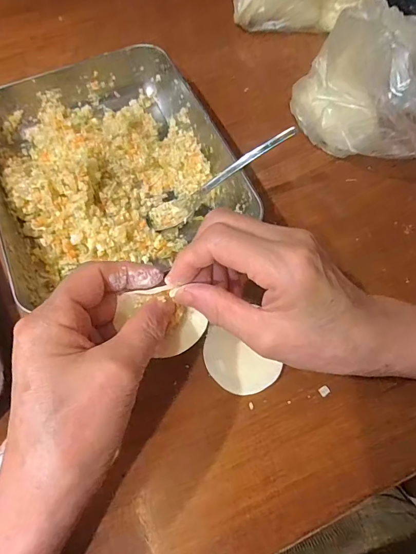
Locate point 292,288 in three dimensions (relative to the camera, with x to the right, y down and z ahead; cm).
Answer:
(4.2, 0.6, 18.3)

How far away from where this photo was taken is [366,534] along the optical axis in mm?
428

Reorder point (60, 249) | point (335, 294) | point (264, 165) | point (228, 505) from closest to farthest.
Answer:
point (335, 294) < point (228, 505) < point (60, 249) < point (264, 165)

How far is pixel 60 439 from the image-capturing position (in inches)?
6.30

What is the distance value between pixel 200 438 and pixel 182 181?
22.3cm

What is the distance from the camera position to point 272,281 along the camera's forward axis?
185mm

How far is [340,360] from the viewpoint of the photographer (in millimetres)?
200

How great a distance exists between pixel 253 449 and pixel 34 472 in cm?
15.0

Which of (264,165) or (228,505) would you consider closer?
(228,505)

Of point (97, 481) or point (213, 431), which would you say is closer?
point (97, 481)

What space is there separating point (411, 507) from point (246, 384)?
0.369 metres

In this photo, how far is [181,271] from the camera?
0.700 feet

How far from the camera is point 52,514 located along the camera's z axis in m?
0.157

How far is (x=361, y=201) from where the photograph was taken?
381mm

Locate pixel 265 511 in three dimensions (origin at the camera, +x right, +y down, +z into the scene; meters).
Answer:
(0.038, 0.154, 0.243)

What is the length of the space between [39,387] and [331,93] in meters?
0.317

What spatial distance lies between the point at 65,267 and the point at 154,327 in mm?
150

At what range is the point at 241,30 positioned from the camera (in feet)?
1.484

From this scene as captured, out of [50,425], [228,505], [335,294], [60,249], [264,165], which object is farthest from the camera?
[264,165]

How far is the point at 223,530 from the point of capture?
0.239 meters

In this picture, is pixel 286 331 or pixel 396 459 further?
pixel 396 459

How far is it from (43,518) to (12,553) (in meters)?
0.018

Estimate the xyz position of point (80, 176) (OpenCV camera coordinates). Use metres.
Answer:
(-0.107, -0.084, 0.310)
